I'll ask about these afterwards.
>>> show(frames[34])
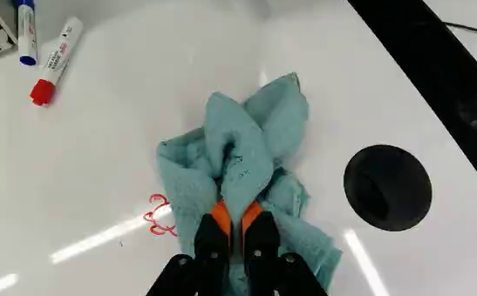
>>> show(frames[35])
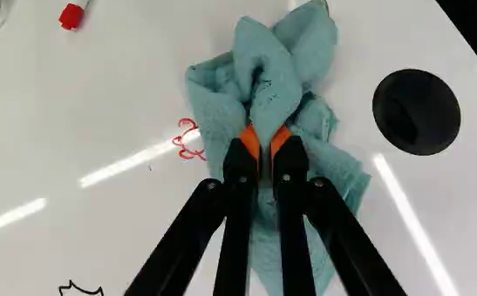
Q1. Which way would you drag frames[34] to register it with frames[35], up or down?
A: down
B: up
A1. B

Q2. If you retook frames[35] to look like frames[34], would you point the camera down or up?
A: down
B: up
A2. B

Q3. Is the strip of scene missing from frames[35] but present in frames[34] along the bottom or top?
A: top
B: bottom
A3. A

